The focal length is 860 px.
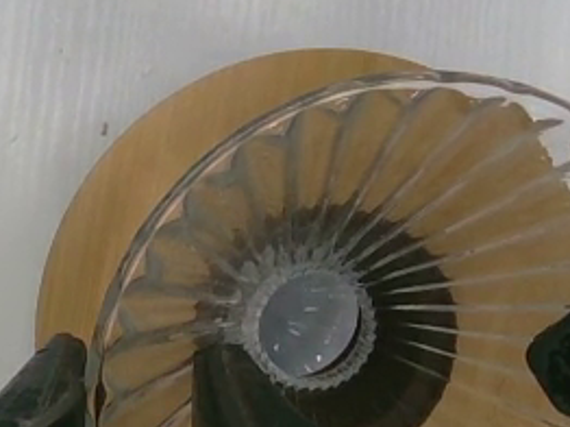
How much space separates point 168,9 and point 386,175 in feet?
0.396

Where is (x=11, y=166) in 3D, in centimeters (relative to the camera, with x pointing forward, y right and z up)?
(26.2, -8.6, 1.5)

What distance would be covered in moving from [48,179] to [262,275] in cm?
11.3

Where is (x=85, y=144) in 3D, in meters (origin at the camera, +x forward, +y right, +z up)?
(0.267, -0.063, 0.022)

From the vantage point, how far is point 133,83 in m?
0.270

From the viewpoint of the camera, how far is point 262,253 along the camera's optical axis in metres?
0.178

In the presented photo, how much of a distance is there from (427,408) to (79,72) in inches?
5.89

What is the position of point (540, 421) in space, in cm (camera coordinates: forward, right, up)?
(19.0, 5.4, -4.5)

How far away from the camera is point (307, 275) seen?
18.4 cm

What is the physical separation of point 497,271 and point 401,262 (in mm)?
20

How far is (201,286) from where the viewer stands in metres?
0.172

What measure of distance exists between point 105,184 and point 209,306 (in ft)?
0.107

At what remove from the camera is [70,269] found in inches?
6.64

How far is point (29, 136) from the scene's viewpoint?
263 mm

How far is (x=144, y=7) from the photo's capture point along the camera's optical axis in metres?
0.269

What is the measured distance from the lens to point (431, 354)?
0.190 m

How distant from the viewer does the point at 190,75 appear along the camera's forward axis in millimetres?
273
